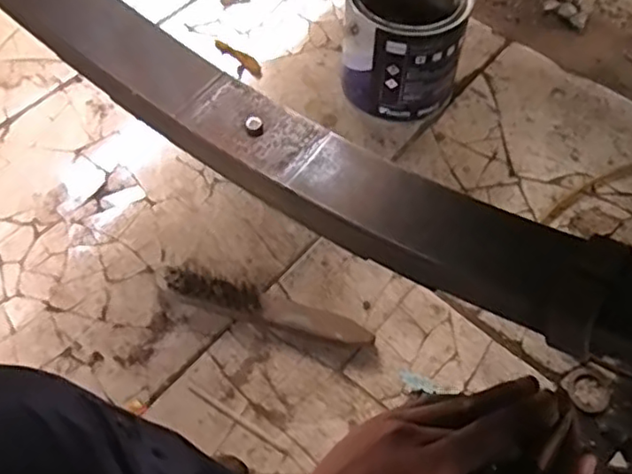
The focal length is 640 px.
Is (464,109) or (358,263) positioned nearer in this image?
(358,263)

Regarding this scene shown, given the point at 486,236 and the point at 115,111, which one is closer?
the point at 486,236

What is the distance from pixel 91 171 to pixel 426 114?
406mm

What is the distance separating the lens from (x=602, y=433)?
0.622 meters

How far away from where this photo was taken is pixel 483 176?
0.750 m

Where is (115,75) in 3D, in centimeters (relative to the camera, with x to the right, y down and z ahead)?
(-14.8, -12.1, 48.4)

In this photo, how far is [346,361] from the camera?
2.146ft

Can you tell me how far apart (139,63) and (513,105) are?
1.637 ft

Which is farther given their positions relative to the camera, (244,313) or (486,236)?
(244,313)

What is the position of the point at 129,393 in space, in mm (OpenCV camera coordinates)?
(-172, 144, 636)

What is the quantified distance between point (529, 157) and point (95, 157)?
518mm

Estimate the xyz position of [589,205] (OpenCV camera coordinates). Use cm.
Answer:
(32.1, -3.7, 72.8)

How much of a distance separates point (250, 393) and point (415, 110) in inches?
14.88

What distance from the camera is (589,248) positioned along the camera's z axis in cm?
39.1

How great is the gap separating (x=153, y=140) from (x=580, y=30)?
596 mm

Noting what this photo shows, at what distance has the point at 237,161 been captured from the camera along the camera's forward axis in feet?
1.560

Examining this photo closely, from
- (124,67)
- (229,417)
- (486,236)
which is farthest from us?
(229,417)

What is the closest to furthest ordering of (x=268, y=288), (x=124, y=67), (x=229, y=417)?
(x=124, y=67)
(x=229, y=417)
(x=268, y=288)

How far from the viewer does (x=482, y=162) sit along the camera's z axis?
29.88 inches

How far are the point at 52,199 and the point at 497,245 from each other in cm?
52.9

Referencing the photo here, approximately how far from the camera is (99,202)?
2.447 ft

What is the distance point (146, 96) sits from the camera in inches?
19.04

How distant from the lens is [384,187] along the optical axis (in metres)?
0.454
